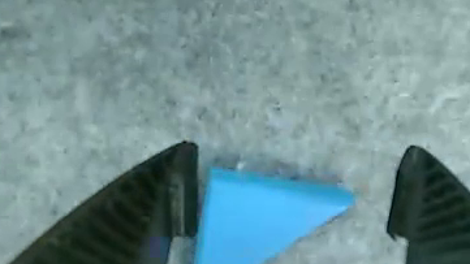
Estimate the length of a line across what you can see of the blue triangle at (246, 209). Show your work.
Actual span ≈ 2.4 cm
Edges: (219, 167), (275, 255)
Span in the image = √((275 − 219)² + (255 − 167)²) = 104 px
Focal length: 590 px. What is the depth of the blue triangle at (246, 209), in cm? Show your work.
Depth = focal length × actual span ÷ span in the image = 590 × 2.4 ÷ 104 = 13.6 cm
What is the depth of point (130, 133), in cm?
14.2
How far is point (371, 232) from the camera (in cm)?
14.5
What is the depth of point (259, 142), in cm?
14.2
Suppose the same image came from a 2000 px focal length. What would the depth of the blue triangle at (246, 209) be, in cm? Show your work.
Depth = focal length × actual span ÷ span in the image = 2000 × 2.4 ÷ 104 = 46.2 cm
